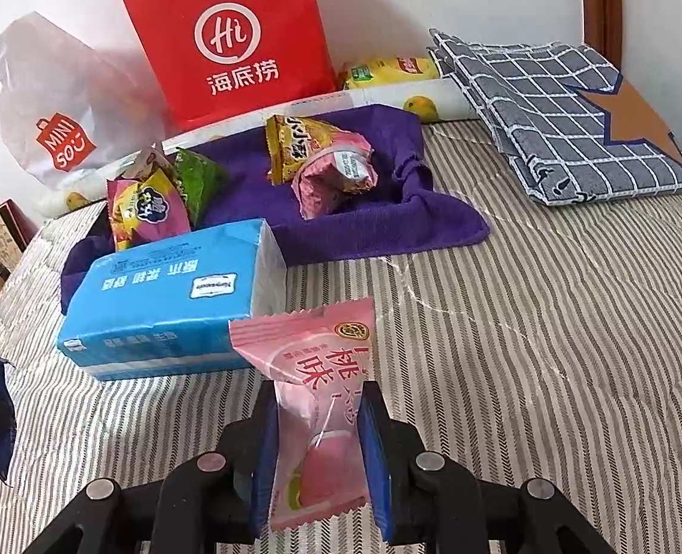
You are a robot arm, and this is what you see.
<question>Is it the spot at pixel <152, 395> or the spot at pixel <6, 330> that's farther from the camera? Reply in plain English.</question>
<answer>That would be the spot at pixel <6, 330>.</answer>
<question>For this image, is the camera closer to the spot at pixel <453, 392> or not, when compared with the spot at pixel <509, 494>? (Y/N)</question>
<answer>N.</answer>
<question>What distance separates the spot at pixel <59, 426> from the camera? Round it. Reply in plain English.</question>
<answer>The spot at pixel <59, 426> sits about 21 cm away.</answer>
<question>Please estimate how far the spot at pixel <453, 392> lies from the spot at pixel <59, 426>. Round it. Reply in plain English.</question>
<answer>Roughly 29 cm.</answer>
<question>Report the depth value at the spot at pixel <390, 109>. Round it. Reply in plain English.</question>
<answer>Looks like 38 cm.</answer>
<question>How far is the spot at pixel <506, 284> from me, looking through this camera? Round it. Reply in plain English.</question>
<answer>That's 24 cm.</answer>
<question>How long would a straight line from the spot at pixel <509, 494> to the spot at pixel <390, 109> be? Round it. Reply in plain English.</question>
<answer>The distance is about 39 cm.</answer>
